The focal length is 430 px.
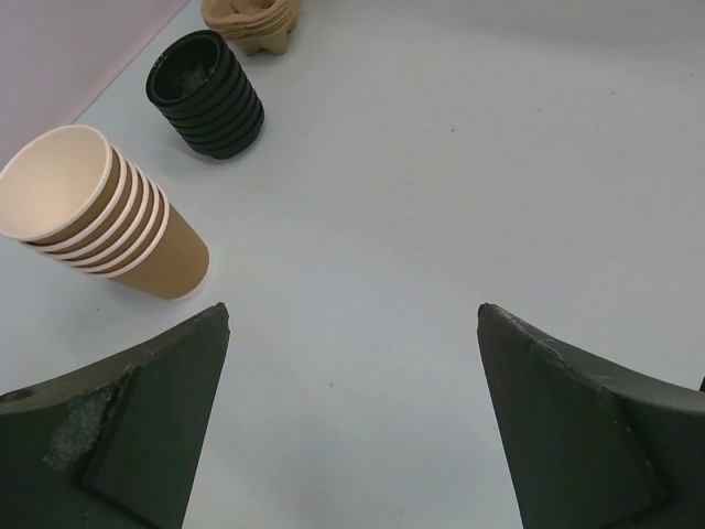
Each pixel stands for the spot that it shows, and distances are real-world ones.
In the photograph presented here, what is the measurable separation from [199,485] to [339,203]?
25.9 centimetres

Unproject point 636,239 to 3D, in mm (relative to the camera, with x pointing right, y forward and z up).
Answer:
(214, 326, 22)

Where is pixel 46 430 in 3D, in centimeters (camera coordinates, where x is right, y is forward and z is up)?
(-4.6, 6.3, -2.4)

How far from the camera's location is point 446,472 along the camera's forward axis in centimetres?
29.0

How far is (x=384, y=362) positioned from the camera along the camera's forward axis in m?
0.330

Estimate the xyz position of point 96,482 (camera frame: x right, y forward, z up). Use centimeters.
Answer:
(-4.6, 7.5, -3.8)

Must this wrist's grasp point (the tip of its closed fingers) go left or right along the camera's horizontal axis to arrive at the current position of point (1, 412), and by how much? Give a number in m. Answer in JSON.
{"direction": "left", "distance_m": 0.051}

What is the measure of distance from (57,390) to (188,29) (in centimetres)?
62.8

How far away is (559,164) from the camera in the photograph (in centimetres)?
36.7

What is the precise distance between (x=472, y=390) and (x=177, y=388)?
9.60 inches

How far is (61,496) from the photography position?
0.068 metres

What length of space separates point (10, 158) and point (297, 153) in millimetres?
382

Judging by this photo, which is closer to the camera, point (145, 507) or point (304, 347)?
point (145, 507)

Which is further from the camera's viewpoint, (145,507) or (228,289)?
(228,289)

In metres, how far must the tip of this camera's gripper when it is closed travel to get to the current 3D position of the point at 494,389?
0.052

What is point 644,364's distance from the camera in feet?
0.952

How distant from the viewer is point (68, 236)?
0.268 m

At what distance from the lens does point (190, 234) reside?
0.366 m

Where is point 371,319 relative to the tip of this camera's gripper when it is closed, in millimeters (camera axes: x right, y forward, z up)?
(14, 198, -23)

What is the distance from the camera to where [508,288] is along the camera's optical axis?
13.11 inches

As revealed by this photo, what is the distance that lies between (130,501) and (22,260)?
1.630ft

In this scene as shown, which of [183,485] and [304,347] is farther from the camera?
[304,347]

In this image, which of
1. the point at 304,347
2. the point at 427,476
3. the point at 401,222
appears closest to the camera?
the point at 427,476

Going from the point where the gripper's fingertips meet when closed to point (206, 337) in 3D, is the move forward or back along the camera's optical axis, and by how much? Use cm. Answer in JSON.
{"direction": "back", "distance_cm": 2.0}

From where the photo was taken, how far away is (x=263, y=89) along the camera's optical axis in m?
0.489

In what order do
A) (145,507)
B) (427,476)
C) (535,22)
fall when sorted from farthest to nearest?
(535,22)
(427,476)
(145,507)

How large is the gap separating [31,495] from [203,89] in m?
0.381
